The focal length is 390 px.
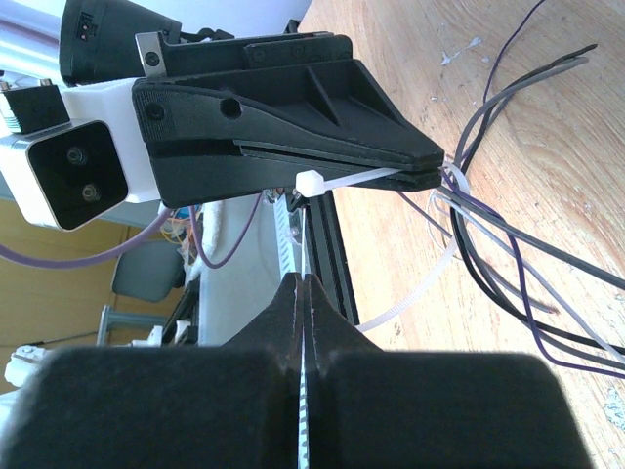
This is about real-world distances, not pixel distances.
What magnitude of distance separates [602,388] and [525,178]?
0.12 metres

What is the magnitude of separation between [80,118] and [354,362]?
6.63 inches

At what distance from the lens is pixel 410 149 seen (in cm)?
12.7

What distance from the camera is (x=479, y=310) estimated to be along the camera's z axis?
0.25 meters

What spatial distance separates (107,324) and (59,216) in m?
2.60

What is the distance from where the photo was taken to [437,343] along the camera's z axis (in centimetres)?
27.6

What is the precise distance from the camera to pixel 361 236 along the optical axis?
0.38 meters

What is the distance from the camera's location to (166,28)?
0.722 feet

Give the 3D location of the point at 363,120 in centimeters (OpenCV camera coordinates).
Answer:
(1.9, -4.6, 15.0)

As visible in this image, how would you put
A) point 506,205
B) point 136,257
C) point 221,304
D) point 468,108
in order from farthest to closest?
point 136,257 → point 221,304 → point 468,108 → point 506,205

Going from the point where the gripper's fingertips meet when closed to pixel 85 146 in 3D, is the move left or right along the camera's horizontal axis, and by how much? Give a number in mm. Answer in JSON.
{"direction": "left", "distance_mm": 84}

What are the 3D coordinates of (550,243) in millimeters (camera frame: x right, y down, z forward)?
(137, 4, 221)

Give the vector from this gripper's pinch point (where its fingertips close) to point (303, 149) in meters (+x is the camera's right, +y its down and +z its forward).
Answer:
(0.001, -0.051, -0.006)

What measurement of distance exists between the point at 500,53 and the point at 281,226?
340 millimetres

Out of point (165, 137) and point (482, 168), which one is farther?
point (482, 168)

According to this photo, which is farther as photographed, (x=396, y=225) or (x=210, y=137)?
(x=396, y=225)

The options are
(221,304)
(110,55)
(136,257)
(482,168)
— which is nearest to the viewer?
(110,55)

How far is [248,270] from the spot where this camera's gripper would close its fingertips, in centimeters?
48.1

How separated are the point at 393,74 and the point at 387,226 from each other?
0.16 meters

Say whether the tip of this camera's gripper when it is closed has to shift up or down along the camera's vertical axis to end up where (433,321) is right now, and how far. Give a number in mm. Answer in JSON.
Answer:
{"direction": "down", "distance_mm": 45}

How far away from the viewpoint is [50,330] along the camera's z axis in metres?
2.27

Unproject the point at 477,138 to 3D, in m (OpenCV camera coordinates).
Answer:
(0.120, -0.073, 0.283)

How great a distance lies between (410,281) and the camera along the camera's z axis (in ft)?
1.02

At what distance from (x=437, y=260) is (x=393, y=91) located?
0.19 meters

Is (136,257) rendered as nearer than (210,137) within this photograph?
No

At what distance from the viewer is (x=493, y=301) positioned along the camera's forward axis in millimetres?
244

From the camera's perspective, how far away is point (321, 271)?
42.8cm
